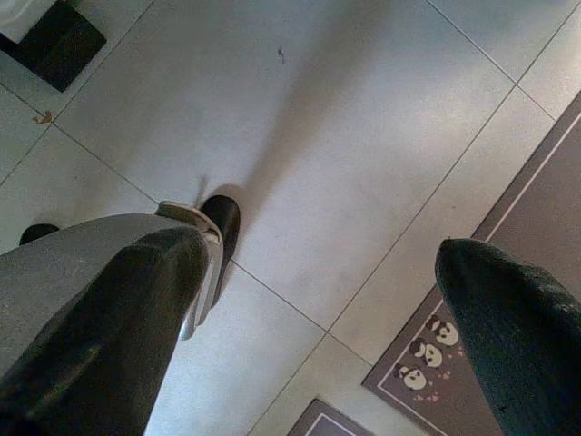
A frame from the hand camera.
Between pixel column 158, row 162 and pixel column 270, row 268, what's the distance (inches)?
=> 10.2 in
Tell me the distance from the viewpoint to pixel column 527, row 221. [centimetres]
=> 68.1 cm
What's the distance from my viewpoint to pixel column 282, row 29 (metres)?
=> 0.613 m
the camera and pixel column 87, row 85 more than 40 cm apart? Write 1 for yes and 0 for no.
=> 1
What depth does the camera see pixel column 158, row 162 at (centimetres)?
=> 60.5 cm
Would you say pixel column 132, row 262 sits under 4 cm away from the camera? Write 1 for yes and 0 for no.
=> 0
